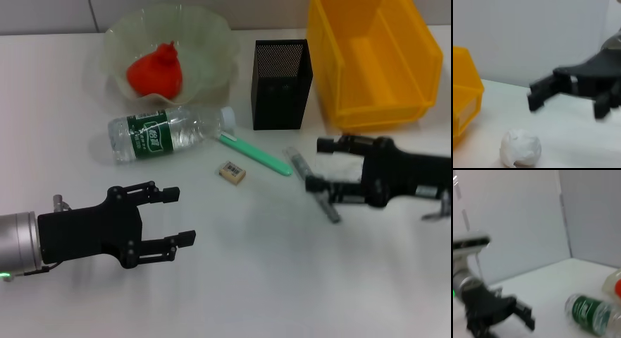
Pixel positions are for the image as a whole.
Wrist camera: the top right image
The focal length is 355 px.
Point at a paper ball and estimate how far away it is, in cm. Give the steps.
Pixel: (519, 149)
Edge pixels: (499, 150), (541, 150)
Span in the image = 541 − 499 = 42 px
True span ≈ 5.1 cm
Depth = focal length × true span ÷ span in the image = 355 × 5.1 ÷ 42 = 43.1 cm
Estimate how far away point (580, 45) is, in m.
0.826
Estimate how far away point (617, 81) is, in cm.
33.2
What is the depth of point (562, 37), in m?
0.831
